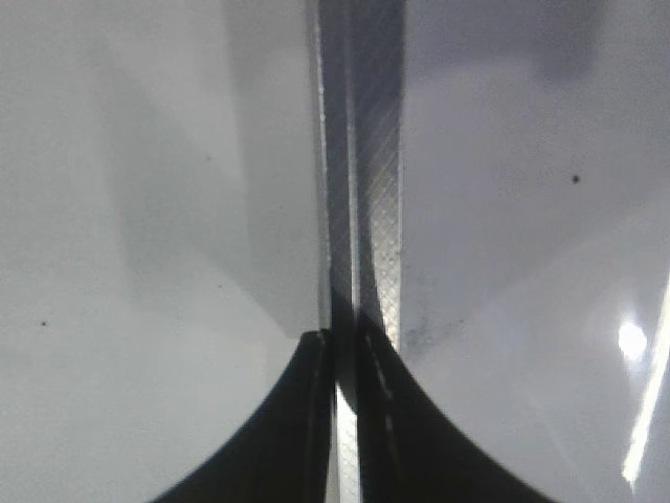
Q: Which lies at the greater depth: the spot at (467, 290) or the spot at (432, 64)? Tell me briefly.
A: the spot at (467, 290)
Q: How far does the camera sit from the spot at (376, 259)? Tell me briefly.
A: About 11.4 cm.
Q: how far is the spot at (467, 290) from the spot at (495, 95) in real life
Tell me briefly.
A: 4.5 cm
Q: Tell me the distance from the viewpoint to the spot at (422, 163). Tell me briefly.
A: Its depth is about 10.9 cm.
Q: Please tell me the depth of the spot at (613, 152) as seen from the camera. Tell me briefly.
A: Approximately 11.2 cm.
